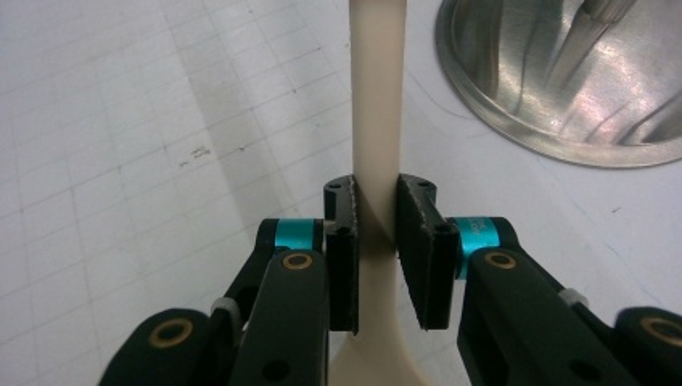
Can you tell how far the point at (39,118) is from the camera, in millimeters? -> 186 millimeters
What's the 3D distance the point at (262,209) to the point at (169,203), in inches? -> 1.7 inches
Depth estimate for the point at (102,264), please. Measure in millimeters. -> 151 millimeters
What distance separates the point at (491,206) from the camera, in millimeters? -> 148 millimeters
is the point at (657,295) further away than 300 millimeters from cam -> no
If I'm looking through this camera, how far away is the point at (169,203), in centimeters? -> 16.0 centimeters
